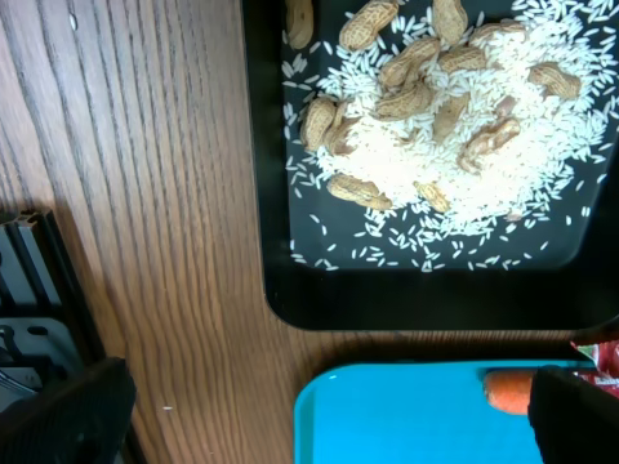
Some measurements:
### How far from the camera would you say the spot at column 422, row 30 is? Reply in plain English.
Its depth is about 17.5 cm.

### Is the spot at column 580, row 138 or the spot at column 442, row 340 the nearer one? Reply in plain English.
The spot at column 580, row 138 sits closer.

### I'm trying to figure out if the spot at column 484, row 156 or the spot at column 200, row 299 is closer to the camera. Which? Reply in plain English.
It looks like the spot at column 484, row 156 is nearer.

### Distance of the spot at column 114, row 218 from the lens? Reply in plain English.
Somewhere near 23.6 cm.

### Say the depth of the spot at column 381, row 320. Reply in plain English.
That's 21.8 cm.

### How far would I have to move to get from the spot at column 114, row 218 to the spot at column 580, row 138 in a straight line? Reply in plain English.
I'd say 24.6 cm.

### In the actual world, the spot at column 381, row 320 is how far from the spot at column 422, row 30? Reply in plain English.
13.9 cm

